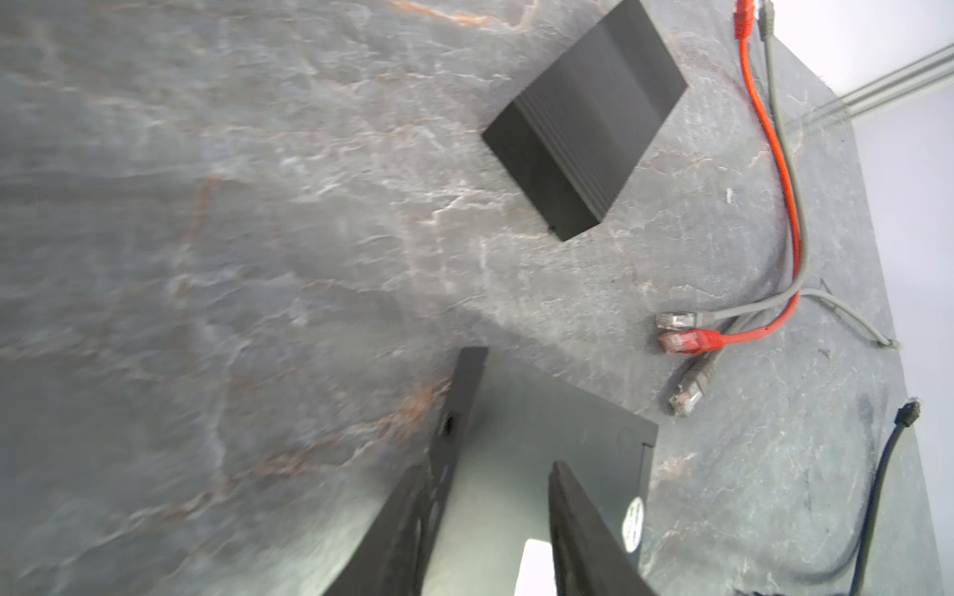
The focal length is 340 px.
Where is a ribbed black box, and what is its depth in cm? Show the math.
Location: (571, 135)
Endpoints: (550, 66), (637, 161)
Size in pixels = sqrt((637 - 550)^2 + (161 - 66)^2) = 129 px
True size: about 6.4 cm
Depth = focal length * true size / size in pixels = 340 * 6.4 / 129 = 16.9 cm
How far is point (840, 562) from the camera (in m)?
0.285
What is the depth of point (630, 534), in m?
0.134
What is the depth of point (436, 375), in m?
0.138
